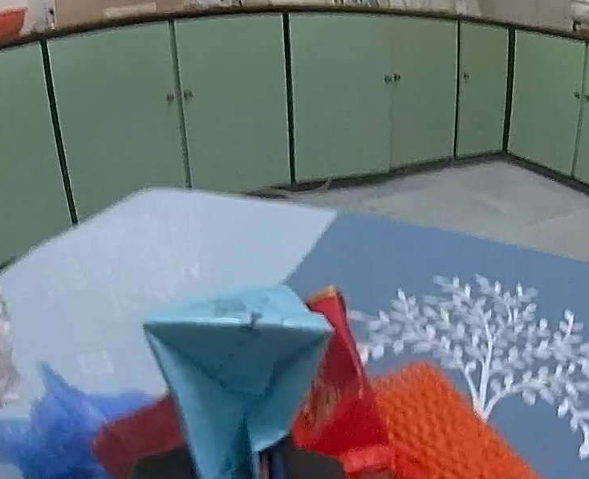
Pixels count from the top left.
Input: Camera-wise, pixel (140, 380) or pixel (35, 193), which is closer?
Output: pixel (140, 380)
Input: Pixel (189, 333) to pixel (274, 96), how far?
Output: 6.0 ft
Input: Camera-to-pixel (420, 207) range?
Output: 6.3 ft
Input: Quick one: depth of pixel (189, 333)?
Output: 0.3 ft
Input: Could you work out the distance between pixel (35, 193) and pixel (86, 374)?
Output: 4.6 ft
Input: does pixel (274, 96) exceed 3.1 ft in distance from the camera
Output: yes
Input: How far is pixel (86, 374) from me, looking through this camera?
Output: 1.0 ft
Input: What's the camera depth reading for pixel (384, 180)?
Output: 7.2 ft
